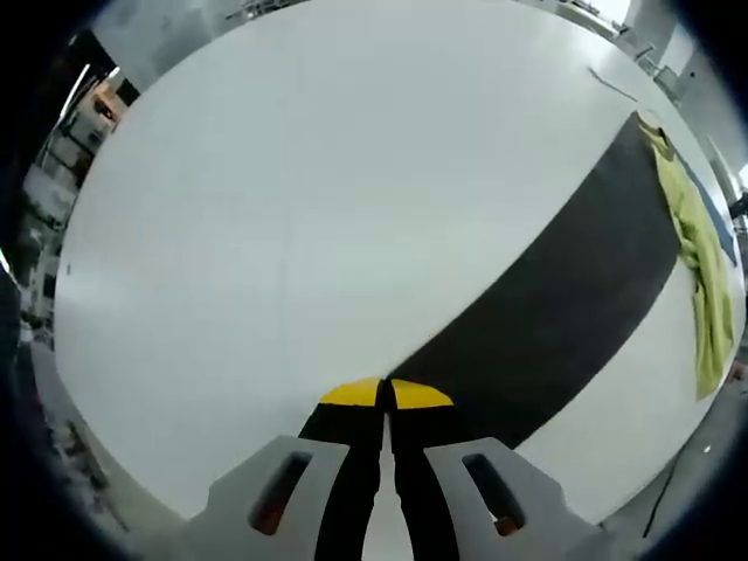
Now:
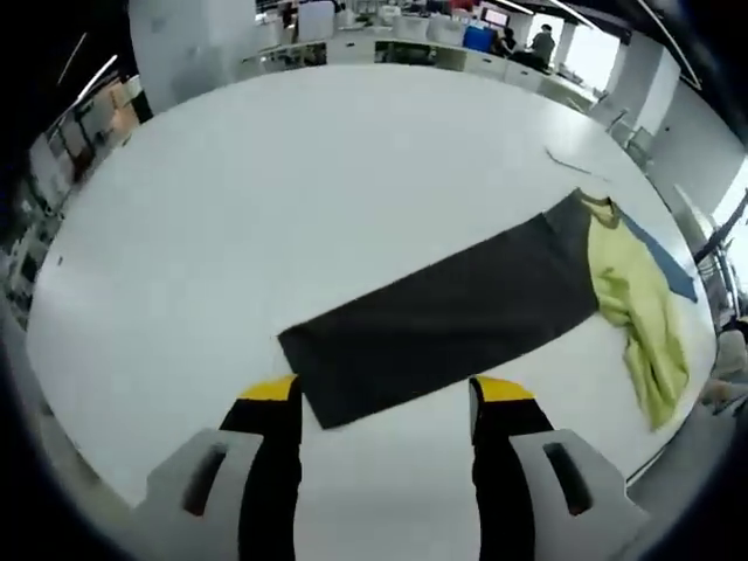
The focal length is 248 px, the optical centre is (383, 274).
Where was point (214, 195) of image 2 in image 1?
[202, 147]
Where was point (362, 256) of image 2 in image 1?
[414, 181]
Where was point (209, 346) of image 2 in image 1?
[215, 343]
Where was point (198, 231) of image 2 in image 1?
[185, 194]
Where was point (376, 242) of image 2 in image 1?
[431, 160]
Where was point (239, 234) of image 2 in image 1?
[234, 182]
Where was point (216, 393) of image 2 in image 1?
[235, 406]
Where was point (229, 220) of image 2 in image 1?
[221, 168]
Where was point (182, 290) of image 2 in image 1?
[175, 272]
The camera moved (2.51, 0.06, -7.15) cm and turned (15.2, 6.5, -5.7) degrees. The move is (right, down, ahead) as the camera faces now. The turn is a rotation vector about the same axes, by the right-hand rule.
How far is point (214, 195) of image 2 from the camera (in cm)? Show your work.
Same point in image 1: (202, 147)
Lens distortion: too large to triangulate
Depth by eye ≈ 26.9 cm
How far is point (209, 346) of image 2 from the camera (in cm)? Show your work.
Same point in image 1: (215, 343)
Lens distortion: too large to triangulate
Depth by eye ≈ 17.4 cm
